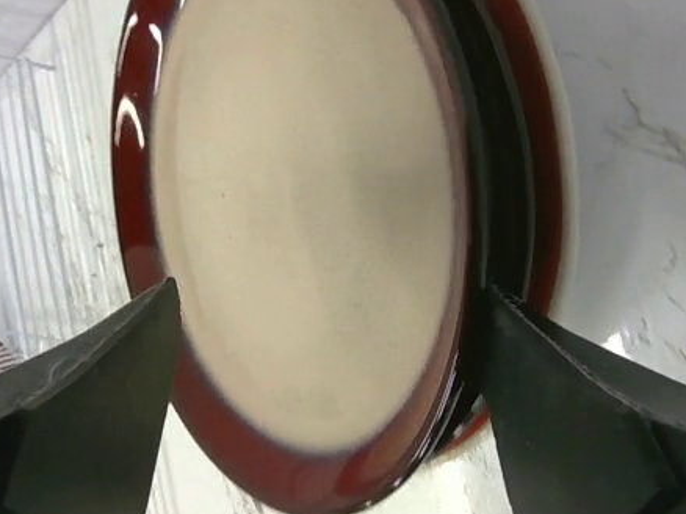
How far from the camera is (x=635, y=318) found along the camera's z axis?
0.172 metres

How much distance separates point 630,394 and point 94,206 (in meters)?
0.389

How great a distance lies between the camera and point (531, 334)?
0.356 ft

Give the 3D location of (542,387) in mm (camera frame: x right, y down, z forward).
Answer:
(33, 22, 103)

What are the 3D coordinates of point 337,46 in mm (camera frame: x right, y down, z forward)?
(-2, -62, 177)

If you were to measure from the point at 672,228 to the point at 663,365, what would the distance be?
1.50 inches

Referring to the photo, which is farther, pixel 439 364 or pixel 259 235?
pixel 259 235

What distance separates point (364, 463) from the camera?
187mm

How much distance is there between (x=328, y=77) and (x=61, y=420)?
129mm

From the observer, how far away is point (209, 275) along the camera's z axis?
0.820ft

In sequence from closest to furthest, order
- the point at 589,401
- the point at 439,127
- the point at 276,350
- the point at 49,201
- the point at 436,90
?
the point at 589,401, the point at 436,90, the point at 439,127, the point at 276,350, the point at 49,201

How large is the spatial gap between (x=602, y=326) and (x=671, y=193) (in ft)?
0.141

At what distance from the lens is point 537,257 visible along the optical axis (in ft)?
0.483

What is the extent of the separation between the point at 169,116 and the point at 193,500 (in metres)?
0.243

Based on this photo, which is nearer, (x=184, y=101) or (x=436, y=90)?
(x=436, y=90)

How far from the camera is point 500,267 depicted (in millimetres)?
139

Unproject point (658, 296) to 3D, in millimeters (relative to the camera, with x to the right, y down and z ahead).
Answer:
(85, 11, 166)

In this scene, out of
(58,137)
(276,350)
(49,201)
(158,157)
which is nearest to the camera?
(276,350)

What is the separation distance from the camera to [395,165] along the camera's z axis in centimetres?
17.2

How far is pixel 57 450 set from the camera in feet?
0.278

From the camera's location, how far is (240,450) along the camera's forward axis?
9.08 inches

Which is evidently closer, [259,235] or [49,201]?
[259,235]

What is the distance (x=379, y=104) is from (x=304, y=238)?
5.7cm
